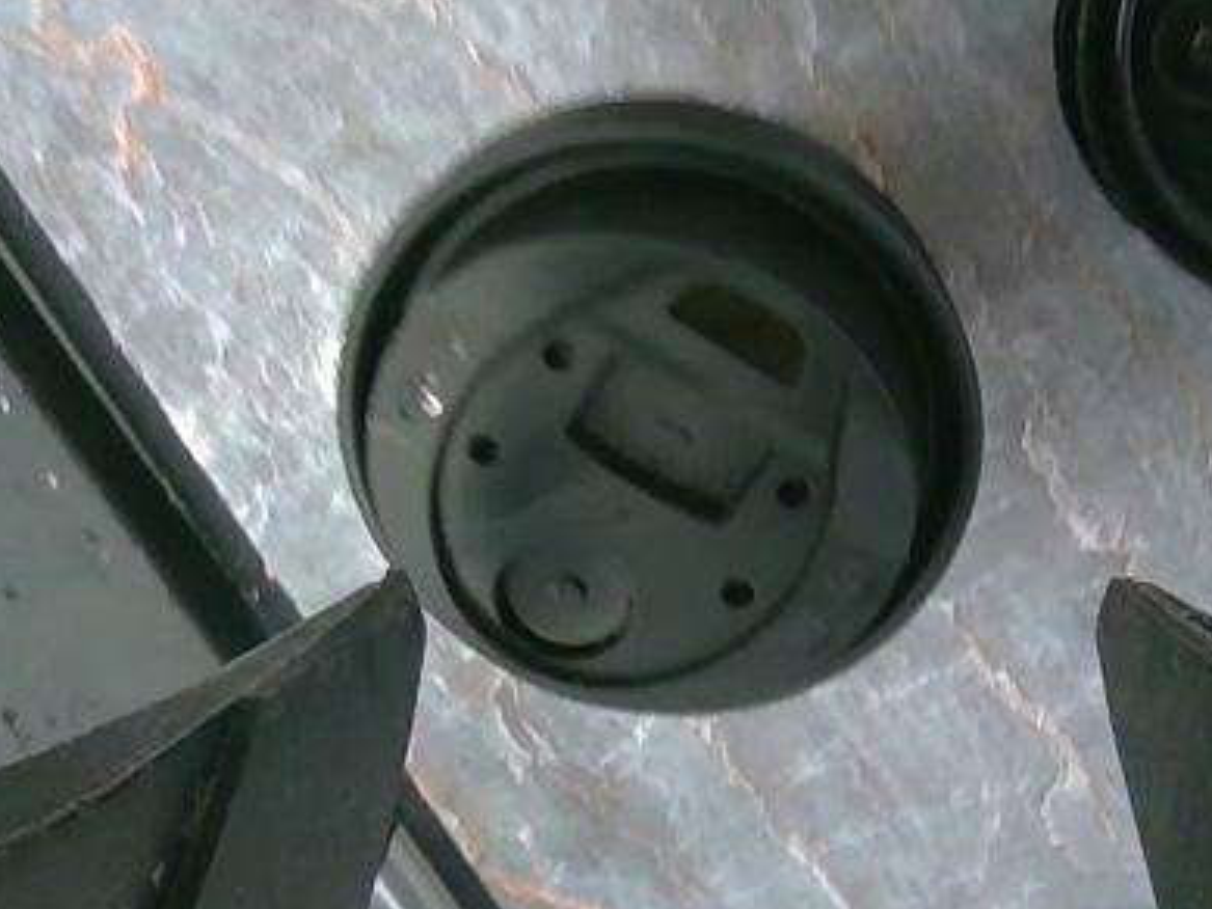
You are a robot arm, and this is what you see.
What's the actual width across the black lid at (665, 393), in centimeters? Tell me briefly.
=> The black lid at (665, 393) is approximately 8.1 cm in width.
